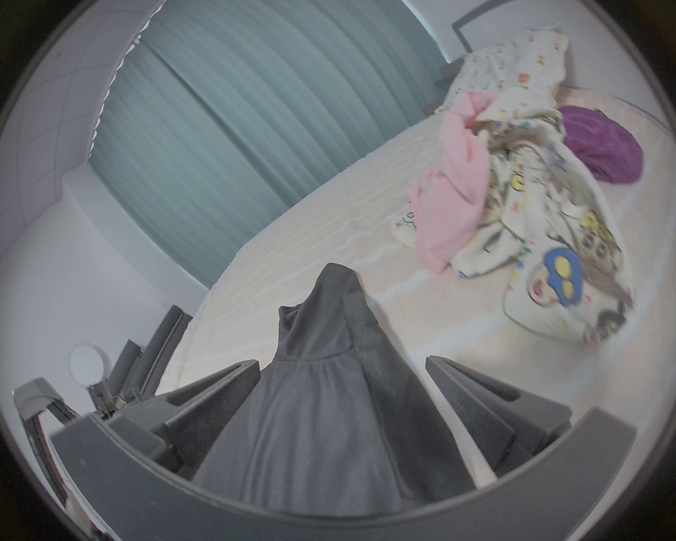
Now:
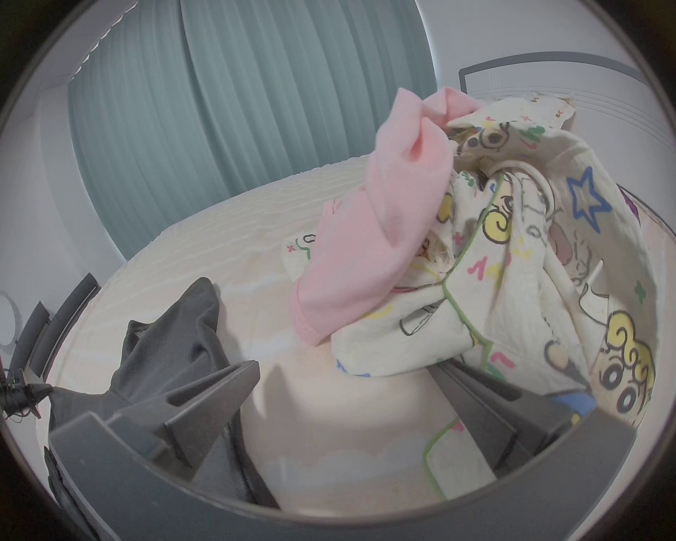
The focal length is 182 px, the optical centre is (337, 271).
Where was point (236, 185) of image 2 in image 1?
[289, 194]
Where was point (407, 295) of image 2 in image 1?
[484, 229]
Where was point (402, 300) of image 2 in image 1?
[483, 232]
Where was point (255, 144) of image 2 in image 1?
[295, 155]
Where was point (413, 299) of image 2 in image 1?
[488, 230]
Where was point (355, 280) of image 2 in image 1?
[458, 226]
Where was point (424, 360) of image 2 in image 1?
[503, 258]
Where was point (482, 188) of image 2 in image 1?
[508, 159]
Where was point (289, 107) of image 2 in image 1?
[312, 112]
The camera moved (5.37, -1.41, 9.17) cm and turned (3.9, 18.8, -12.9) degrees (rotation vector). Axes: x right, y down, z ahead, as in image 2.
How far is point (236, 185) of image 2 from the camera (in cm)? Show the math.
Match in image 1: (289, 194)
Lens distortion: too large to triangulate
Estimated depth ≈ 117.7 cm
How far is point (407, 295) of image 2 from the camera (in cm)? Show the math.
Match in image 1: (484, 229)
Lens distortion: too large to triangulate
Estimated depth ≈ 8.3 cm
